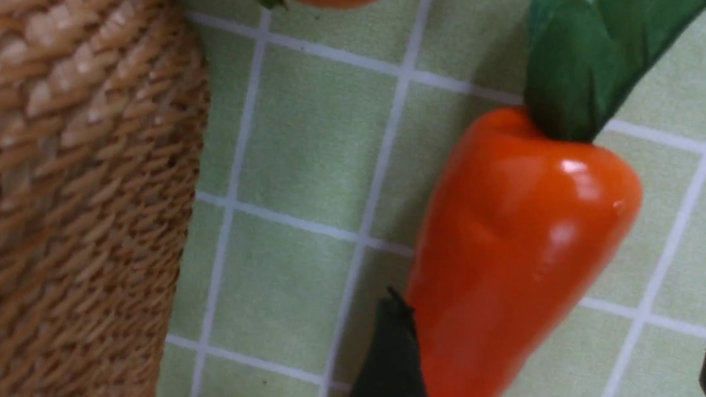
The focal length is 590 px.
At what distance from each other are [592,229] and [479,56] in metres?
0.055

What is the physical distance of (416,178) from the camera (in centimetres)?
16.0

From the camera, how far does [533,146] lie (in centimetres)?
12.1

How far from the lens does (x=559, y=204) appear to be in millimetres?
118

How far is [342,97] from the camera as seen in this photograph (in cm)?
15.8

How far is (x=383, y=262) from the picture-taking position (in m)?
0.167

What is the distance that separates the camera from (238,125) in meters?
0.163

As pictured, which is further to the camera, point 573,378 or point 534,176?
point 573,378

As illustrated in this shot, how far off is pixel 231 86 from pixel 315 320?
0.071m

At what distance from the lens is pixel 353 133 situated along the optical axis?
15.9 centimetres

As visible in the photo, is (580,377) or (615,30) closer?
(615,30)

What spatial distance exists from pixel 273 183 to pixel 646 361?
11.2 cm

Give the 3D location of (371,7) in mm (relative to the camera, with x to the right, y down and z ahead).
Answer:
(5, -49, 152)

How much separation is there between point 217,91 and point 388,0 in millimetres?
52

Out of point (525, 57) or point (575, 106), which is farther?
point (525, 57)

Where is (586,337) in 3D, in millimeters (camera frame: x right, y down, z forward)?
(63, 38, 164)

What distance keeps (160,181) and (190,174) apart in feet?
0.071

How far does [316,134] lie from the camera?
16.1cm

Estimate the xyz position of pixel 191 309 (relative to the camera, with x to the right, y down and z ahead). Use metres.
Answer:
(-0.049, 0.033, 0.178)

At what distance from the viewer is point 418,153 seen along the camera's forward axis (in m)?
0.159

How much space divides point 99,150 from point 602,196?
94mm
